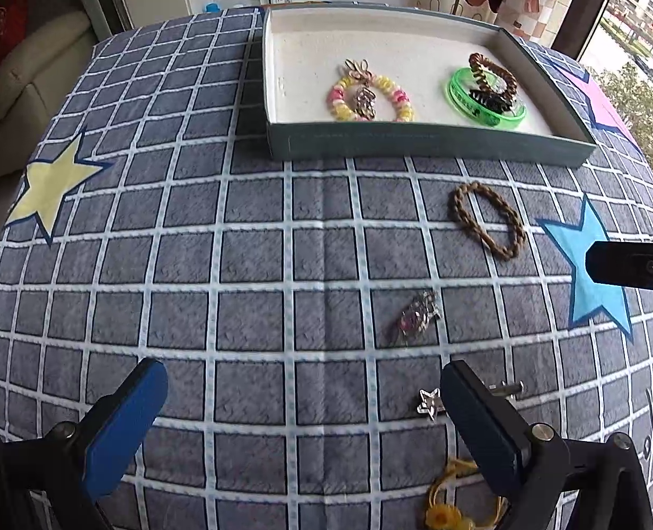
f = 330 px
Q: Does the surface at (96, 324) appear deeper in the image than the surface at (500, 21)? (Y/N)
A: N
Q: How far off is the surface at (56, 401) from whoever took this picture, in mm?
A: 143
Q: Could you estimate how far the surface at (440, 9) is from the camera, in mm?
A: 1072
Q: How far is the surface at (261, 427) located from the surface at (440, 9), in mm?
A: 1635
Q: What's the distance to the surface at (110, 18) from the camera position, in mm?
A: 695
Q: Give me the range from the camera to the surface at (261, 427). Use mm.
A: 151
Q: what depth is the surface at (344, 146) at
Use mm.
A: 210
